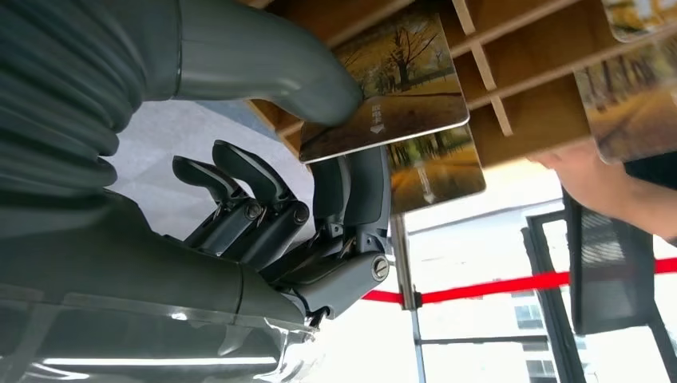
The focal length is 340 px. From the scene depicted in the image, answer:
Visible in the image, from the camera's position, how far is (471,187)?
0.146 metres

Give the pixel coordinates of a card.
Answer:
[400, 88]

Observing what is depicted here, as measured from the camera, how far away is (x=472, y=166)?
144 mm
